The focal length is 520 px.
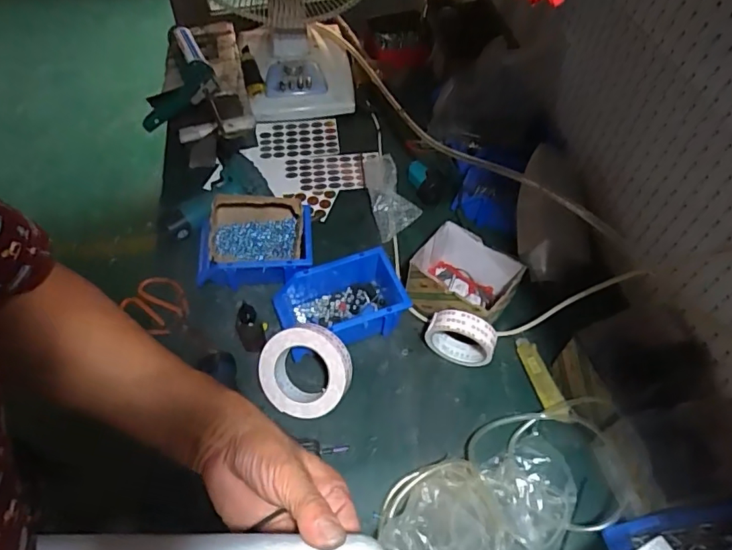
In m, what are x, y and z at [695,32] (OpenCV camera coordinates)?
(0.392, -0.290, 0.636)

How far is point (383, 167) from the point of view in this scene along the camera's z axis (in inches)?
37.36

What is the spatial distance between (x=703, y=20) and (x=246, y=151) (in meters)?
0.724

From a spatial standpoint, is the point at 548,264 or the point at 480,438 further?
the point at 548,264

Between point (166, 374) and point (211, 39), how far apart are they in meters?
0.850

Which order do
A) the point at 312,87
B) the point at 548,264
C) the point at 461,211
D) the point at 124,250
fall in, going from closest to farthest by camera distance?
the point at 548,264 → the point at 461,211 → the point at 312,87 → the point at 124,250

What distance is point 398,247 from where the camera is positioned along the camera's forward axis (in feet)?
2.868

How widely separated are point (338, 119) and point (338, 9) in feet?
0.669

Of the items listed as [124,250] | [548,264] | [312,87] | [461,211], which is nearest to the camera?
[548,264]

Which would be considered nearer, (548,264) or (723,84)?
(723,84)

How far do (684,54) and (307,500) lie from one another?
0.689 metres

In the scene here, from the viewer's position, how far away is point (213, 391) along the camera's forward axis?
0.404 meters

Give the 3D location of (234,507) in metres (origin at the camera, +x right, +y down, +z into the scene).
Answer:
(-0.100, 0.176, 0.390)

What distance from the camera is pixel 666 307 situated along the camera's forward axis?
2.427 ft

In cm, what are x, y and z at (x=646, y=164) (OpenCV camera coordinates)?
(39.8, -15.8, 75.8)

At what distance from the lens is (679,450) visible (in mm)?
685

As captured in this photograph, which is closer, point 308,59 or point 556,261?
point 556,261

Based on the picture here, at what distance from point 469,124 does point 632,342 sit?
0.463 metres

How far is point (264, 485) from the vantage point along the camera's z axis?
36.0 centimetres

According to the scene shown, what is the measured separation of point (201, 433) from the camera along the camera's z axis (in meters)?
0.394

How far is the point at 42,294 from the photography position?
377 millimetres

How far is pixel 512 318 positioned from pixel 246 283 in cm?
42.1

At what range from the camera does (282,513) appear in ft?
1.271
